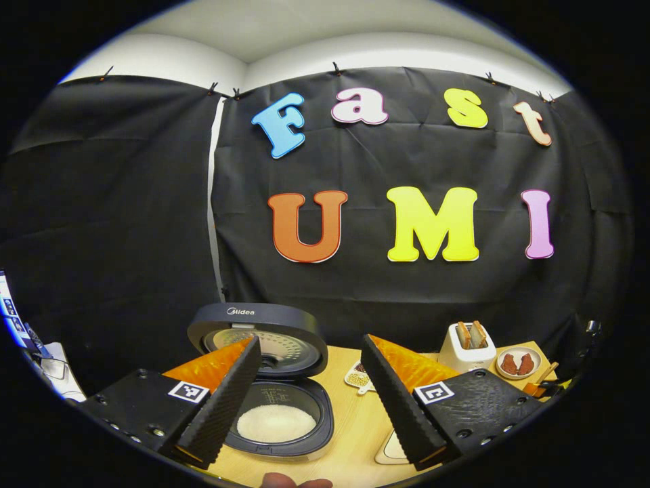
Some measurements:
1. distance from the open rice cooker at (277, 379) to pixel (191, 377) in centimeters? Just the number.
34.1
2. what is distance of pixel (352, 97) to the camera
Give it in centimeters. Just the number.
71.0
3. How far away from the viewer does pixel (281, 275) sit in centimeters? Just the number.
82.0
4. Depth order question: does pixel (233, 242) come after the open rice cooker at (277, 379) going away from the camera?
yep
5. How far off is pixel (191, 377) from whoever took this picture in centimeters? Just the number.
7.2
